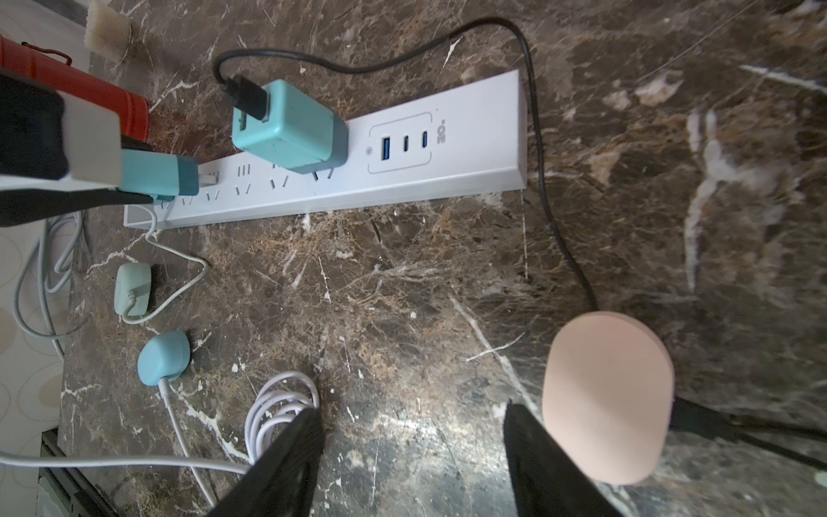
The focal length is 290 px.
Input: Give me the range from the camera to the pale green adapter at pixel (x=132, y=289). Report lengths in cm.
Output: The depth is 32.9cm.
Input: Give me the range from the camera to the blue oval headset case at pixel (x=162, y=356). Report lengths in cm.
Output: The depth is 28.2cm.
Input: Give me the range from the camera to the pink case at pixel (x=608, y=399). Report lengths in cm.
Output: The depth is 10.8cm.
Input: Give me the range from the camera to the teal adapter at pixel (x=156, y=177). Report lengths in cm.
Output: The depth is 19.8cm.
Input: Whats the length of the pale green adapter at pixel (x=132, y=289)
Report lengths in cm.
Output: Somewhere around 6.1cm.
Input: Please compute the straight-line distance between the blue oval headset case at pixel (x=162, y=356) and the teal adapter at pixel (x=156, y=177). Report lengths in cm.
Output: Close to 17.7cm.
